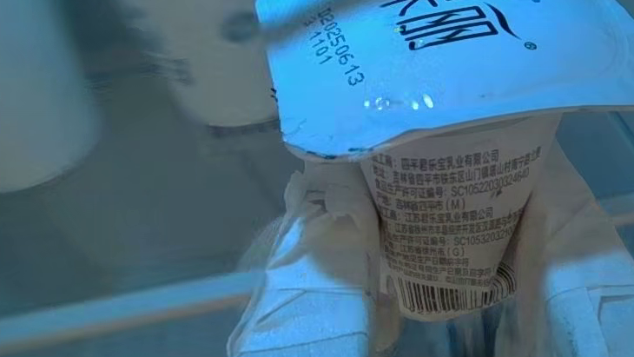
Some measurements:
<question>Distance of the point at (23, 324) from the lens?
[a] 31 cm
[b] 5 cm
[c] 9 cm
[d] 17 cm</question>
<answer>d</answer>
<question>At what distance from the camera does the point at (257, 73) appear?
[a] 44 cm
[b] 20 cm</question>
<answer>b</answer>
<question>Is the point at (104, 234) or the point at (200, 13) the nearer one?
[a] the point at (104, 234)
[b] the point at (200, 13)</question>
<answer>b</answer>
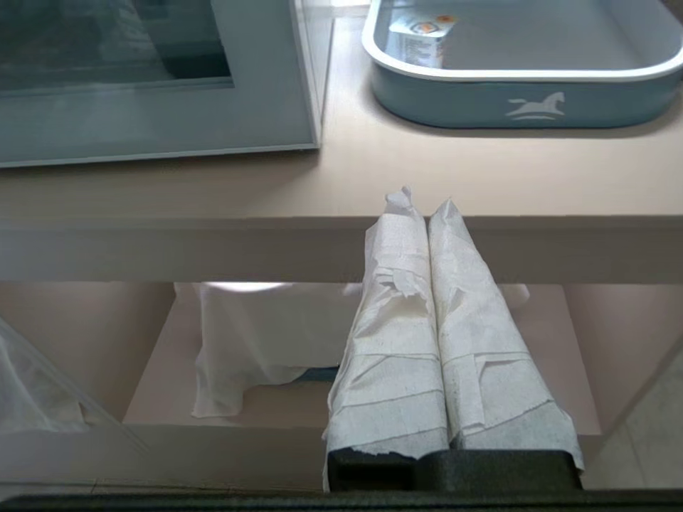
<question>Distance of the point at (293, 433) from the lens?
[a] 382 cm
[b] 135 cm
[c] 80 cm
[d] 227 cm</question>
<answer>c</answer>
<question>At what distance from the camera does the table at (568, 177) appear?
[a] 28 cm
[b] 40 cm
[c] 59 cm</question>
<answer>b</answer>
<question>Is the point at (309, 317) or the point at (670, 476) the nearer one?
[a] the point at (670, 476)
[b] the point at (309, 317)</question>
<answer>b</answer>
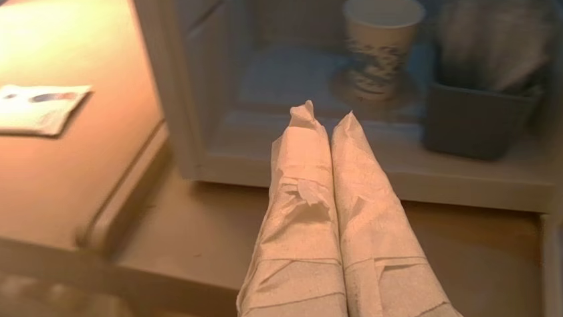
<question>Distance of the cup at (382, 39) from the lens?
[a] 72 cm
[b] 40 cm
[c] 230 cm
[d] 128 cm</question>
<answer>b</answer>
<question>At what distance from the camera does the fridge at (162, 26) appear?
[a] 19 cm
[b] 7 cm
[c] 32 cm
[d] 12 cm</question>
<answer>c</answer>
